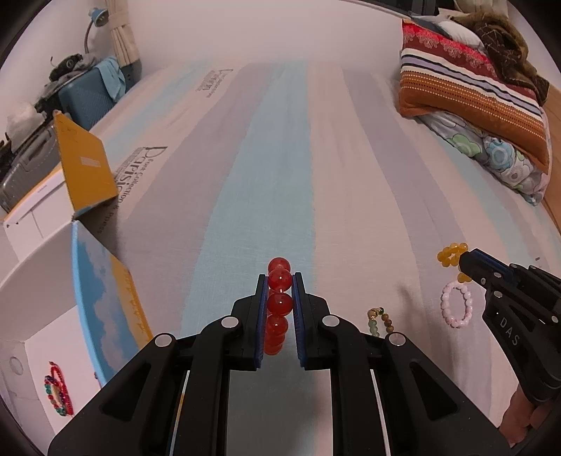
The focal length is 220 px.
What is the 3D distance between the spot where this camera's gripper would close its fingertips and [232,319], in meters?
0.057

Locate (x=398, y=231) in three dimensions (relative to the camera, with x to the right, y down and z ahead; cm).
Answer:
(18.3, 0.0, 29.3)

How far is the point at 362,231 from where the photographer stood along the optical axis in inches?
11.47

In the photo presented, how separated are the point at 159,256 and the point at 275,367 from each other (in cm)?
19.9

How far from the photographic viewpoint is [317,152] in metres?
0.410

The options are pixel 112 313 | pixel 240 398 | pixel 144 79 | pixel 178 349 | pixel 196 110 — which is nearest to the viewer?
pixel 178 349

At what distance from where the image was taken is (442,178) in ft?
1.308

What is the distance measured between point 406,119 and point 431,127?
10.8 cm

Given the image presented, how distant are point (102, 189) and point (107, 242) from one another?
84mm

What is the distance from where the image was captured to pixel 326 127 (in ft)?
1.572

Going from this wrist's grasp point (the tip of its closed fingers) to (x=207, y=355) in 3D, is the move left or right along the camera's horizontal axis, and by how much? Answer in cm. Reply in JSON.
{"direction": "left", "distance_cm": 2.2}

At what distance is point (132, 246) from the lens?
26.2cm

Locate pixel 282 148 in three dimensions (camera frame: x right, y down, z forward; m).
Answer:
(0.007, -0.167, 0.412)

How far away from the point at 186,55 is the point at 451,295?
1297mm

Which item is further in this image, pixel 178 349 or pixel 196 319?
pixel 196 319

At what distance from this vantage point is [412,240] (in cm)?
28.4

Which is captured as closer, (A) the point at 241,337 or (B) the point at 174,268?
(A) the point at 241,337

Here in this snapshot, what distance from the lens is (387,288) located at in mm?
239

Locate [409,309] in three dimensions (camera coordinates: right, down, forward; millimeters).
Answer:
(164, 98, 221)

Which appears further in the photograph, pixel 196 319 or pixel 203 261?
pixel 203 261

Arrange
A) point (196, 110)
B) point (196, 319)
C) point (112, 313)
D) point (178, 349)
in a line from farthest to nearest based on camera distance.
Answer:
point (196, 110)
point (196, 319)
point (112, 313)
point (178, 349)

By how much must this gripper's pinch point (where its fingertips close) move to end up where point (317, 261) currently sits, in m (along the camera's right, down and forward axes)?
(0.048, 0.002, 0.131)

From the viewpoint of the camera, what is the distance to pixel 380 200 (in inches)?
13.10

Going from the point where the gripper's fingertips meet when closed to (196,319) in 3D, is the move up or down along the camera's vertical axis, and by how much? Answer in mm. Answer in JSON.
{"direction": "down", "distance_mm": 62}

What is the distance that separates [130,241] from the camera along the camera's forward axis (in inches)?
10.46

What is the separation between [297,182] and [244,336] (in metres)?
0.306

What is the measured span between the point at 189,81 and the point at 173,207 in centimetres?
70.4
